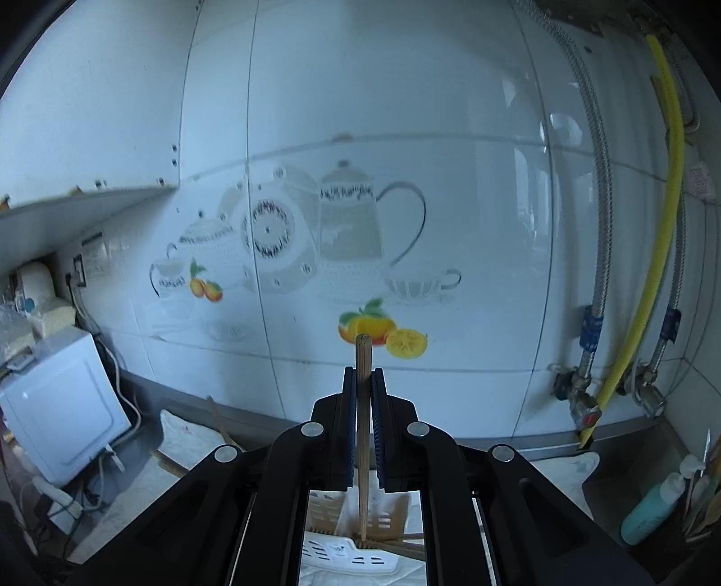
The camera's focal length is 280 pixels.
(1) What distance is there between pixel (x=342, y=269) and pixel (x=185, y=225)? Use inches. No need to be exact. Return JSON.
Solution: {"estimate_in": 9}
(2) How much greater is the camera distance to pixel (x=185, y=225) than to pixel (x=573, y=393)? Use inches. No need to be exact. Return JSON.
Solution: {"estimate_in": 3}
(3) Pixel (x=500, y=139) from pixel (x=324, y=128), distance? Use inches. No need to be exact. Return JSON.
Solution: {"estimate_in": 7}
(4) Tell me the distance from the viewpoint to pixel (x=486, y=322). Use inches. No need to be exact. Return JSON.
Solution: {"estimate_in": 11}
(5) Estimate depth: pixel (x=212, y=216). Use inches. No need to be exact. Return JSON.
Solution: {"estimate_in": 12}
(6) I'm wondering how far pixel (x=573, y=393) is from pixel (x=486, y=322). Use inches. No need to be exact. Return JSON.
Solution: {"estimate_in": 6}
